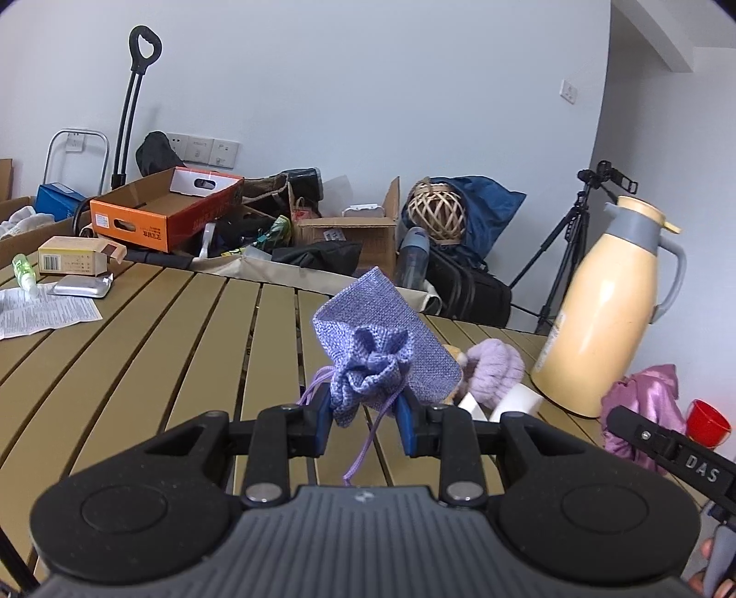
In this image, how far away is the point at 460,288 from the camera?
667mm

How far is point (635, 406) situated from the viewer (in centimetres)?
17.4

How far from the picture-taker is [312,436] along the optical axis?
95 millimetres

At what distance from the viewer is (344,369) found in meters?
0.131

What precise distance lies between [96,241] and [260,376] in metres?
0.391

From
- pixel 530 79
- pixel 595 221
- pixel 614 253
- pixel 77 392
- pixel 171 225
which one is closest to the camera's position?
pixel 77 392

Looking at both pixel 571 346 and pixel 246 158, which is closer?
pixel 571 346

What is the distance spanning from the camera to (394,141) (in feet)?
3.465

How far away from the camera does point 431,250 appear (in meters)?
0.856

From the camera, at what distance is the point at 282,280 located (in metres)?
0.619

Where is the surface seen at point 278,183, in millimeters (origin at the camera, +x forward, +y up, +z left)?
(949, 366, 261)

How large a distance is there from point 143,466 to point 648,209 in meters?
0.549

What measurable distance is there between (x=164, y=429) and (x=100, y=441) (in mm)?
57

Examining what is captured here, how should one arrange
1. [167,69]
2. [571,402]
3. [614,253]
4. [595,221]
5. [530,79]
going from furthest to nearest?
[595,221], [530,79], [167,69], [571,402], [614,253]

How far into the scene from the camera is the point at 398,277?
0.770 m

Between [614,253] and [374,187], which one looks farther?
[374,187]

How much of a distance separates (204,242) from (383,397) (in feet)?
2.171

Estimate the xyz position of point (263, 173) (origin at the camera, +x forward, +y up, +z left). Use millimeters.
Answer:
(1015, 431, 332)

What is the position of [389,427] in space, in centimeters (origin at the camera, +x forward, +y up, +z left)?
(31.3, -11.4, -2.2)

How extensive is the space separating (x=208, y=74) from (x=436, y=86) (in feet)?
2.542

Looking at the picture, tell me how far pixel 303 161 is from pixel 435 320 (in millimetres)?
709

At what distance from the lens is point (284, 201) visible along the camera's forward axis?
90.3cm

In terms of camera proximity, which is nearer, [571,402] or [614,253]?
[614,253]
